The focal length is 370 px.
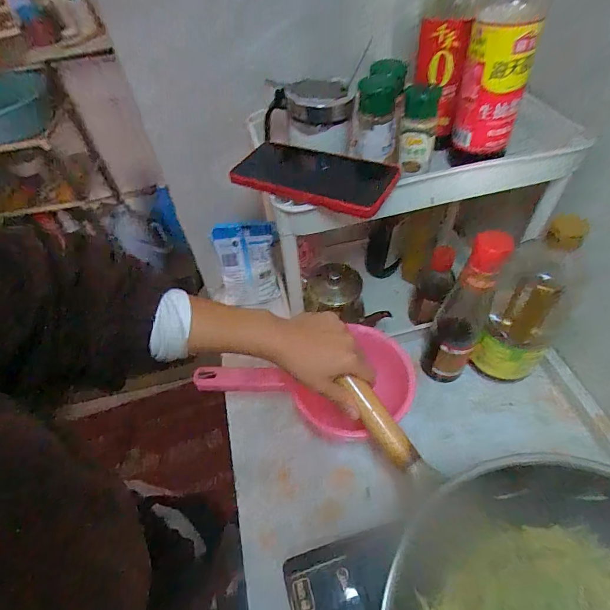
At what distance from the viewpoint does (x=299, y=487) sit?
1.640 feet

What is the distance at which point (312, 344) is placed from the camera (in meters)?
0.356

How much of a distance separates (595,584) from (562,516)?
0.186 ft

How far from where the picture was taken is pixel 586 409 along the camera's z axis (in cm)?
48.2

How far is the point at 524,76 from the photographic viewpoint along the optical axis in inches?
14.12

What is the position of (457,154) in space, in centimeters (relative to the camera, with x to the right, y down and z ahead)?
(17.2, -17.0, 41.9)

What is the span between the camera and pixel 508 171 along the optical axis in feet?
1.252

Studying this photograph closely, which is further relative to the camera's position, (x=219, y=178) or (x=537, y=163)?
(x=219, y=178)

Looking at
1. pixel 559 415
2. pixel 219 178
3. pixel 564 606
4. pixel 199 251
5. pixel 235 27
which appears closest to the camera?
pixel 564 606

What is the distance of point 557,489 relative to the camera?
0.364 metres

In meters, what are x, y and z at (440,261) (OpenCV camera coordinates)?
(0.238, -0.076, 0.654)

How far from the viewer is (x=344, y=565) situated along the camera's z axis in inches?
14.91

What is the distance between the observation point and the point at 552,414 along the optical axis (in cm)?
50.2

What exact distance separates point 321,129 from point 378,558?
0.452 m

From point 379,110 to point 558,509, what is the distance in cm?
43.2

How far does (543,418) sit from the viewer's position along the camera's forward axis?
507 millimetres

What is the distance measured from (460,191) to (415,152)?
0.202 ft

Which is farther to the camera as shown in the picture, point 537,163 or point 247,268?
point 247,268

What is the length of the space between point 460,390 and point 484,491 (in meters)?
0.184

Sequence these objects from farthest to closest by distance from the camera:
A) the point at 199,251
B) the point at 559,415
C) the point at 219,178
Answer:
the point at 199,251 > the point at 219,178 > the point at 559,415

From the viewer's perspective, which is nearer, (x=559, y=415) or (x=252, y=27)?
(x=252, y=27)

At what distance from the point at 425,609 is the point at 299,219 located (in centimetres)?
37.8

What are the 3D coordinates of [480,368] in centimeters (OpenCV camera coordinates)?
(24.7, 9.0, 52.2)
